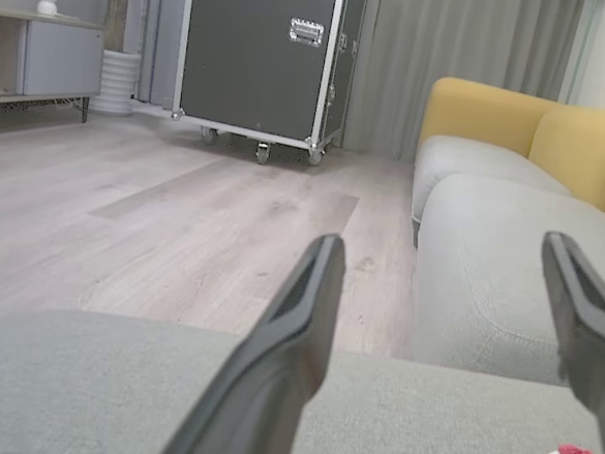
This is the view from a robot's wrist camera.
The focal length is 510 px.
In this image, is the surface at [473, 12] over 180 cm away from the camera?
Yes.
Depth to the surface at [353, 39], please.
Roughly 120.5 in.
